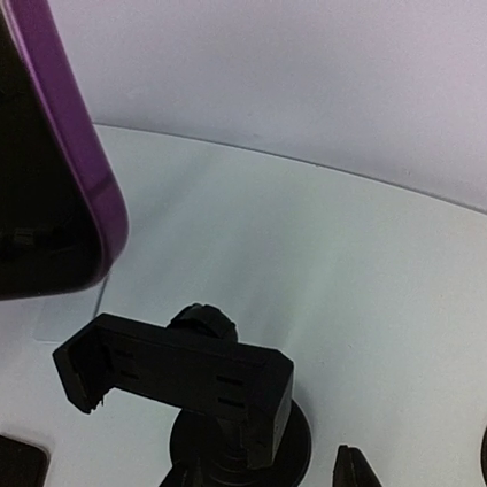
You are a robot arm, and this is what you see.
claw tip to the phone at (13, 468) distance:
0.31 meters.
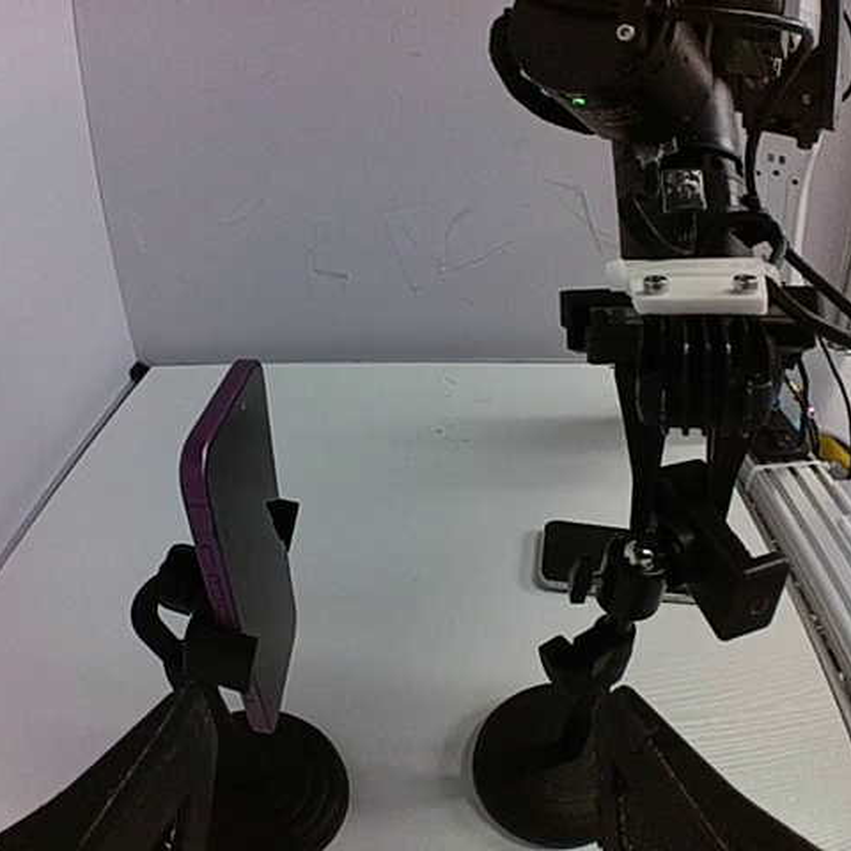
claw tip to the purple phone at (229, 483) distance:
0.10 meters.
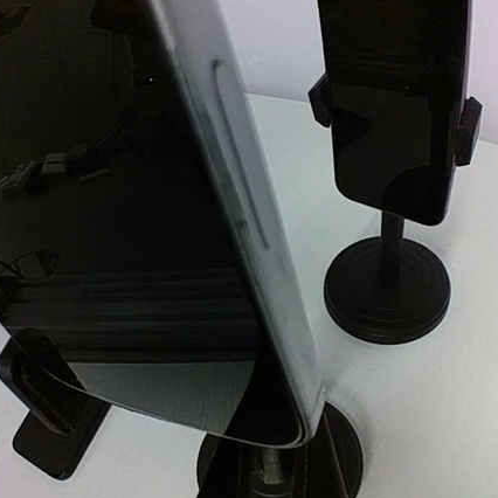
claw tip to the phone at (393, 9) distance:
0.17 meters.
